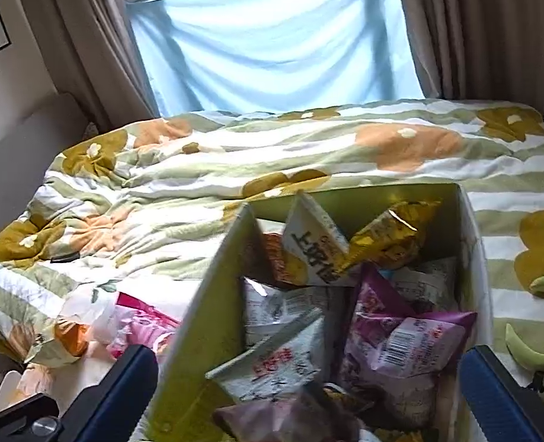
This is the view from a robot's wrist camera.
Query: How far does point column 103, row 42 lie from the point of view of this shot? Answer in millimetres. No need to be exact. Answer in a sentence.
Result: In camera coordinates, point column 103, row 42 has a depth of 1329 millimeters.
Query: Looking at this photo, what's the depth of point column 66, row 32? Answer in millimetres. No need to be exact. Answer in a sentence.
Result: The estimated depth of point column 66, row 32 from the camera is 1333 millimeters.
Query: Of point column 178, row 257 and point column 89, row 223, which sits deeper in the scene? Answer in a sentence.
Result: Of point column 178, row 257 and point column 89, row 223, the one farther from the camera is point column 89, row 223.
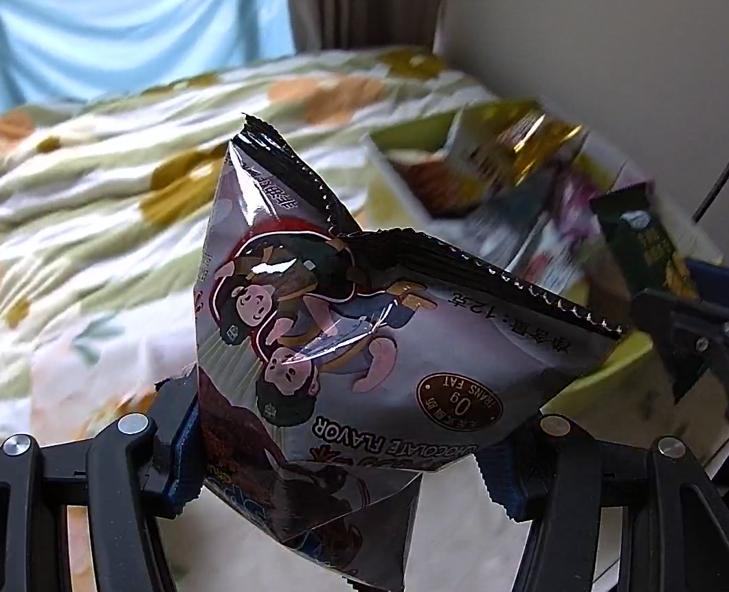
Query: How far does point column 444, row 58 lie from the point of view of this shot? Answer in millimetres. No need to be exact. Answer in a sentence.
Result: In camera coordinates, point column 444, row 58 has a depth of 1318 millimeters.
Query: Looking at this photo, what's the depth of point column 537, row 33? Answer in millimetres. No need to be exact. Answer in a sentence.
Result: The estimated depth of point column 537, row 33 from the camera is 903 millimeters.
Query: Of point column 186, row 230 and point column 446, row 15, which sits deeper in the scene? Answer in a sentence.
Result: Of point column 186, row 230 and point column 446, row 15, the one farther from the camera is point column 446, row 15.
